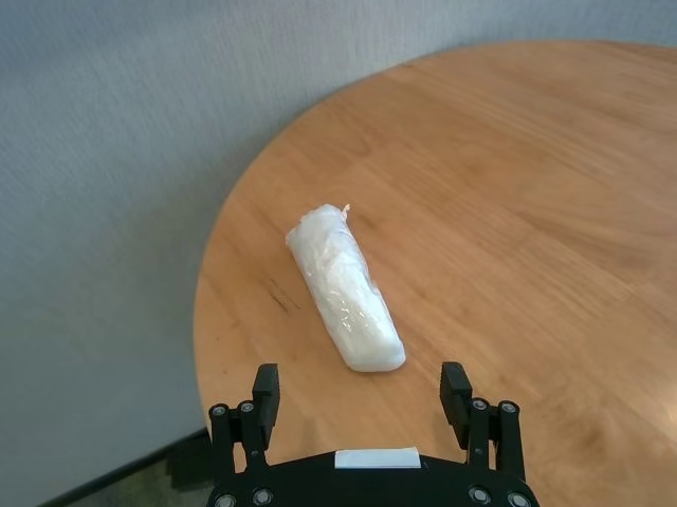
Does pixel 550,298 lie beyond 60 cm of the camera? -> No
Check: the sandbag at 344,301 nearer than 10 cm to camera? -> No
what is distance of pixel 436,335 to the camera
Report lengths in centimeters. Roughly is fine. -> 28 cm, roughly.
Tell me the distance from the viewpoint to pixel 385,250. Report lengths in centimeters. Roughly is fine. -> 33 cm.
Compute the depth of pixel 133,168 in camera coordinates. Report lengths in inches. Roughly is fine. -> Its depth is about 18 in.
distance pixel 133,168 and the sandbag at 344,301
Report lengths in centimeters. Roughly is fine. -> Somewhere around 32 cm.
